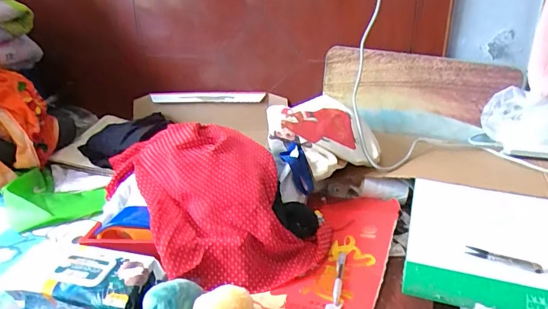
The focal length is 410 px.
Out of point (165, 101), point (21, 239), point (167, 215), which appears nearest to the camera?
point (167, 215)

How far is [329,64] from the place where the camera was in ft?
3.435

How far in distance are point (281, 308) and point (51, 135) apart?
2.733 feet

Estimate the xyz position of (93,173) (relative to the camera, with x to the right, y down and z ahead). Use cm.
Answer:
(-46.9, 4.9, 105.7)

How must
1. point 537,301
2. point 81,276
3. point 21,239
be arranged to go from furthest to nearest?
point 21,239 → point 81,276 → point 537,301

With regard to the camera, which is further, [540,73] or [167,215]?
[540,73]

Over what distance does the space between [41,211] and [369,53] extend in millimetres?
820

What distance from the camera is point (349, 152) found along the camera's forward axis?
847 mm

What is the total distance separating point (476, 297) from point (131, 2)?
1.293 meters

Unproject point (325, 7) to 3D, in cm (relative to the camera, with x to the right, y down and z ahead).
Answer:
(14.0, -39.7, 110.3)

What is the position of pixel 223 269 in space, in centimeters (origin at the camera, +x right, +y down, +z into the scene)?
(-8.4, 19.2, 68.2)

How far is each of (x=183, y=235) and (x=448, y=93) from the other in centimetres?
70.3

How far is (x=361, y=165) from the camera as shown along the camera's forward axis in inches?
33.89

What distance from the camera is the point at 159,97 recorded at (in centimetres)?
122.1

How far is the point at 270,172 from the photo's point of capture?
2.572 feet

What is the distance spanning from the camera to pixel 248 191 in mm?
722

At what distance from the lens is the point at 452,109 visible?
0.995 meters

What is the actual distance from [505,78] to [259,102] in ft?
2.050

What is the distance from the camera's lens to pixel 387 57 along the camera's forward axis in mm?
984

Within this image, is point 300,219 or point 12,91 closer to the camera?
point 300,219

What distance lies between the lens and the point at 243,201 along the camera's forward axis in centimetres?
70.3

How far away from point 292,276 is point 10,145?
0.807 metres

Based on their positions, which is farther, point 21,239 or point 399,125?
point 399,125
